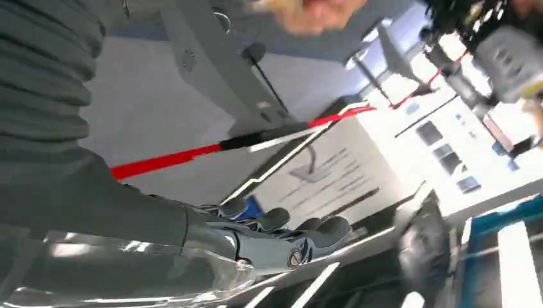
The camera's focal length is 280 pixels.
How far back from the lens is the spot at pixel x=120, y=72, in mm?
1724 mm

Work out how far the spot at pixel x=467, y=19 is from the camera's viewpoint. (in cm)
129.8 cm

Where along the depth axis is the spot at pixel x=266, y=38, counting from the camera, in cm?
214.7 cm

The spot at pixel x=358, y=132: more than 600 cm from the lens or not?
no

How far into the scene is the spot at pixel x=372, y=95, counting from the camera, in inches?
171.3 in

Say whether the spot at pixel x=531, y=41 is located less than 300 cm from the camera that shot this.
yes

